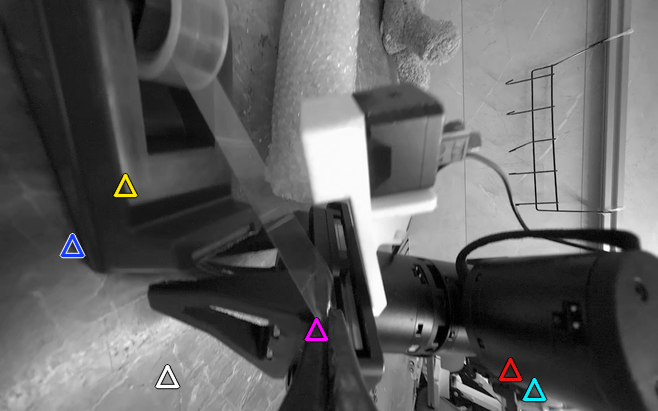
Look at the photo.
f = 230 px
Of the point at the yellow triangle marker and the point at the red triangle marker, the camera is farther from the point at the red triangle marker.
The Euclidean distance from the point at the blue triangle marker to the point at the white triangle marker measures 8.7 cm.
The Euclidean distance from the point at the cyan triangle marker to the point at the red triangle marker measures 1.2 cm.
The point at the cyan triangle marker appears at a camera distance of 10.5 cm.
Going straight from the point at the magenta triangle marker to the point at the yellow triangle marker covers 8.6 cm.
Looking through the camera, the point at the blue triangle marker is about 10.5 cm away.
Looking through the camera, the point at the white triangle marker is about 13.7 cm away.
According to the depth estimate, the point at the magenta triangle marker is 8.3 cm from the camera.
